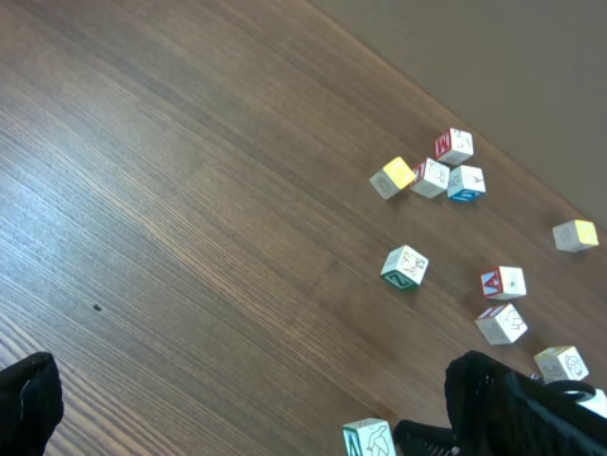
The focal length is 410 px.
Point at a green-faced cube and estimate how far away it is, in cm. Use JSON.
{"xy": [407, 264], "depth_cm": 40.5}
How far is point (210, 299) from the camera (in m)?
0.369
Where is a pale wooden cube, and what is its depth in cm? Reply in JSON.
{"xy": [501, 323], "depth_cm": 41.3}
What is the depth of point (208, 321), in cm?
36.2
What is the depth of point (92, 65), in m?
0.419
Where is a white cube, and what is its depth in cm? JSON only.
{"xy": [368, 435], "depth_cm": 33.7}
